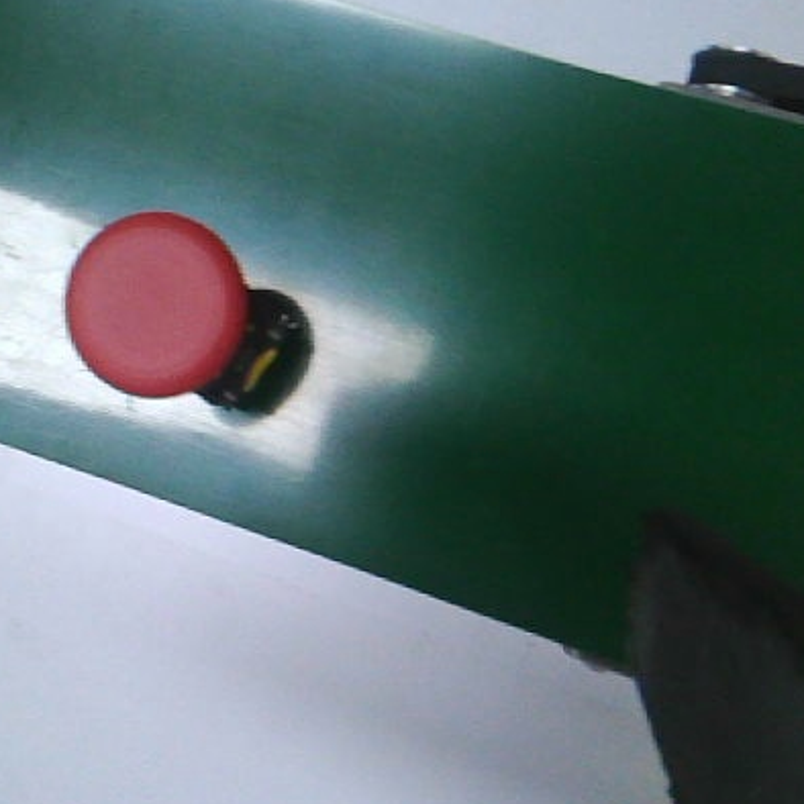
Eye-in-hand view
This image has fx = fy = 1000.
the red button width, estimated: 0.026 metres.
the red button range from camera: 0.142 metres.
